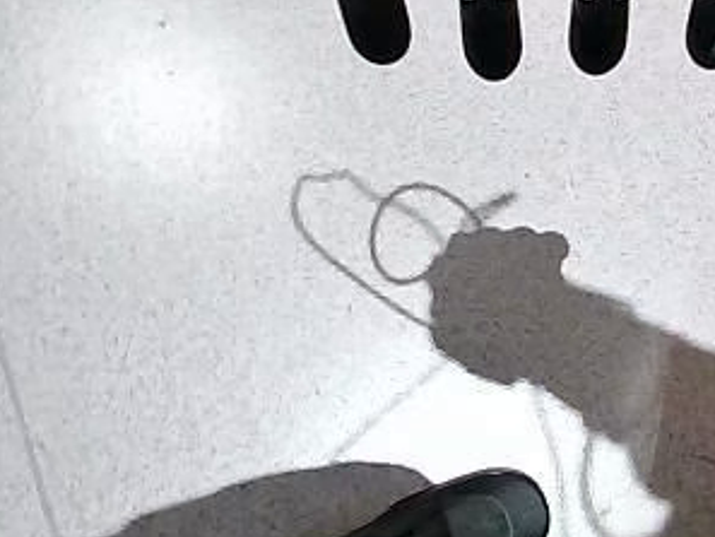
[request] Checking: how far is the surface at (576, 189) from my camera right now? (in millimeters) No need to be exact. Use a full sentence.
[reply] Looking through the camera, the surface at (576, 189) is about 527 millimetres away.
[request] does the camera sit more than 220 millimetres from the surface at (420, 499)
(yes/no)
[reply] Yes.
[request] How much is the distance from the surface at (557, 290) to the surface at (176, 292)? (in millimeters) No need to be exact. Use a full sentence.
[reply] The distance separating the surface at (557, 290) and the surface at (176, 292) is roughly 260 millimetres.
[request] Depth estimate for the surface at (405, 381), please. (in millimeters) No need to be exact. Use a full sentence.
[reply] From the lens, the surface at (405, 381) is about 519 millimetres away.
